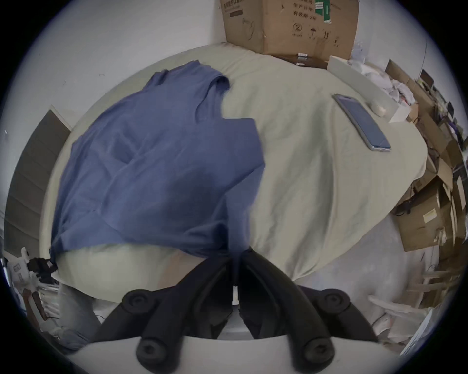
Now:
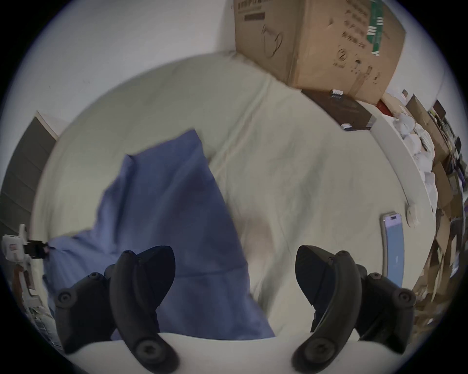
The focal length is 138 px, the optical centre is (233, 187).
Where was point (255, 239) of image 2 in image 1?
[236, 88]
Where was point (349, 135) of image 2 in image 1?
[303, 68]
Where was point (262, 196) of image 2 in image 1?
[239, 80]
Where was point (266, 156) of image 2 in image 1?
[242, 72]
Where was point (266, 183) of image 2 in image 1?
[242, 77]
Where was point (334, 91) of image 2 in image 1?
[299, 54]
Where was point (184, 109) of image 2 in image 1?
hidden
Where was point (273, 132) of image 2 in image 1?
[247, 67]
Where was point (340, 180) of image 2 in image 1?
[288, 76]
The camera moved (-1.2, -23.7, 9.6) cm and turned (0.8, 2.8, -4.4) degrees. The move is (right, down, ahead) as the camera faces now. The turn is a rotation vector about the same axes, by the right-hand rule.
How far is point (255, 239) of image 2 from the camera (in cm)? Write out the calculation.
Same point in image 1: (236, 88)
Lens distortion: too large to triangulate
Depth by eye ≈ 12.9 cm
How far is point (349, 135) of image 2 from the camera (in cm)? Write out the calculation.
Same point in image 1: (303, 68)
Lens distortion: too large to triangulate
Depth by eye ≈ 19.8 cm
